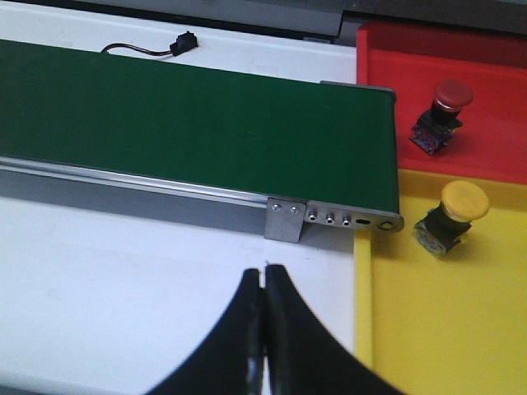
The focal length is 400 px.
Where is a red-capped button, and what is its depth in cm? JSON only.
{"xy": [454, 94], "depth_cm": 40.5}
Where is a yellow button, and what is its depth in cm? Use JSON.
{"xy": [465, 202], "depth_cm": 33.2}
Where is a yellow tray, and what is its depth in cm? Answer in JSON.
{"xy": [441, 322], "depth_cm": 34.9}
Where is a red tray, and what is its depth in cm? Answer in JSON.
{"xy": [407, 58], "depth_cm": 55.9}
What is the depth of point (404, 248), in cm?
38.9
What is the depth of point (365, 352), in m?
0.309
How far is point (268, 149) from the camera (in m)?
0.367
